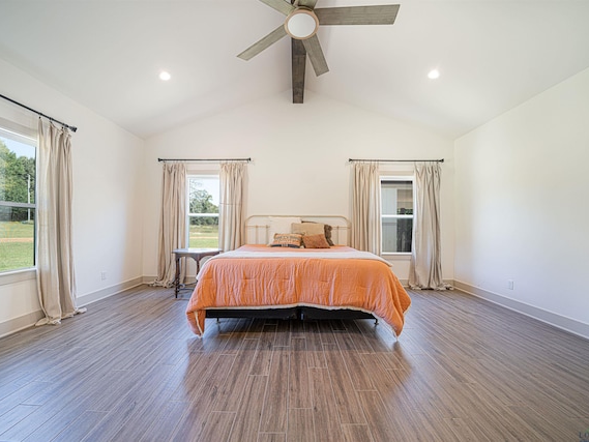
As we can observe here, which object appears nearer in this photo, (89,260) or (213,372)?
(213,372)

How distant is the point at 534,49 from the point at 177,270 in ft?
16.1

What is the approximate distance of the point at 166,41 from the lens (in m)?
2.73

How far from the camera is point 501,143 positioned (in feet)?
11.2

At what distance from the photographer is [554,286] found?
8.81 ft

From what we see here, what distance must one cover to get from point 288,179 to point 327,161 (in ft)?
2.55

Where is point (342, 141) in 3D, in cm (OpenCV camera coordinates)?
(87, -144, 449)

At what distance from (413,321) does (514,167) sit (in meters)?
2.41

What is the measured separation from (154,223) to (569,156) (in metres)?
5.76

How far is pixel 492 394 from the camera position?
156 cm

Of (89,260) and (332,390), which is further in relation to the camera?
(89,260)

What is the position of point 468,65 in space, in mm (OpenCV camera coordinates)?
(1970, -1756, 2802)

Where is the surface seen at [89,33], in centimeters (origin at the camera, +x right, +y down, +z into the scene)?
(-196, -180, 239)

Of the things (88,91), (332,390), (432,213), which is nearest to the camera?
(332,390)

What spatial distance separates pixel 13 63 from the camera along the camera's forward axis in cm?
241

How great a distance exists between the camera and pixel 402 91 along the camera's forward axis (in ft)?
11.9

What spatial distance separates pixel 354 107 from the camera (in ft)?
14.8

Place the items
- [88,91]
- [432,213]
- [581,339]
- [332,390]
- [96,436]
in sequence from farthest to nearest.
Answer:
[432,213] > [88,91] > [581,339] > [332,390] > [96,436]

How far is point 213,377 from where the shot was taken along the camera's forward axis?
1723 mm

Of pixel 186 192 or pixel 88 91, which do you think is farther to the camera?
pixel 186 192

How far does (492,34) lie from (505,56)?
34 centimetres

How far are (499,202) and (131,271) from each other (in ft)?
18.9

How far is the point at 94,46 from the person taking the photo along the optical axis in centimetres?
251
